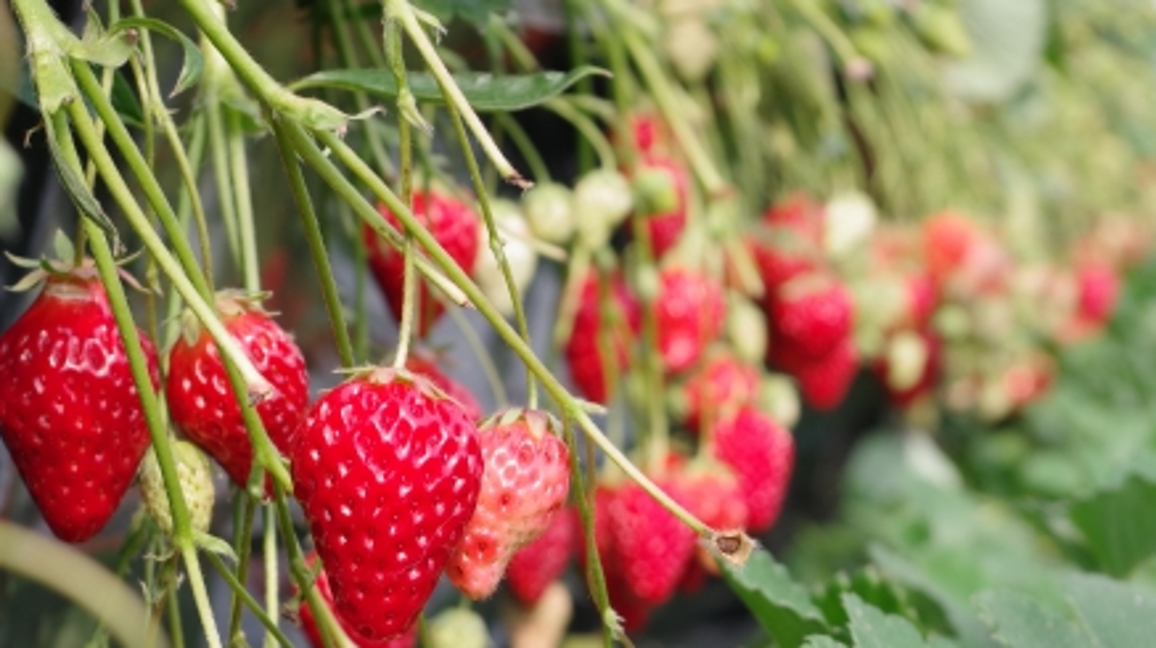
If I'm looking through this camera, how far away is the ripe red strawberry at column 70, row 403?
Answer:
38.5 cm
